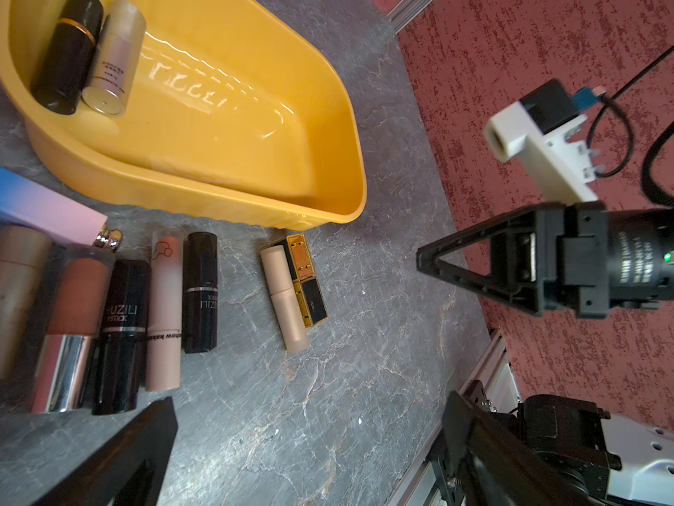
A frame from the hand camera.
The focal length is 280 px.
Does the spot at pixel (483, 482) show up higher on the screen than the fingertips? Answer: No.
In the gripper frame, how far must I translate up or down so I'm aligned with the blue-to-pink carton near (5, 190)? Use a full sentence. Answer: The TCP, moving up or down in the tool frame to center on the blue-to-pink carton near (5, 190), needs to go 0.051 meters up.
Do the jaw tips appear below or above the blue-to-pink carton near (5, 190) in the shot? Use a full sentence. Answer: In the shot, the jaw tips are below the blue-to-pink carton near (5, 190).
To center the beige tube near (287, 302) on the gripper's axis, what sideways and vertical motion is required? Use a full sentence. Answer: Aligning the claw with the beige tube near (287, 302) in the gripper's own frame takes 0.018 meters left and 0.056 meters down.
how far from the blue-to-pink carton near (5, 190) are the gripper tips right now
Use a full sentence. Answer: The gap between the jaw tips and the blue-to-pink carton near (5, 190) is about 0.170 meters.
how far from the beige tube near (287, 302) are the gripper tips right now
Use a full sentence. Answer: The gap between the jaw tips and the beige tube near (287, 302) is about 0.145 meters.
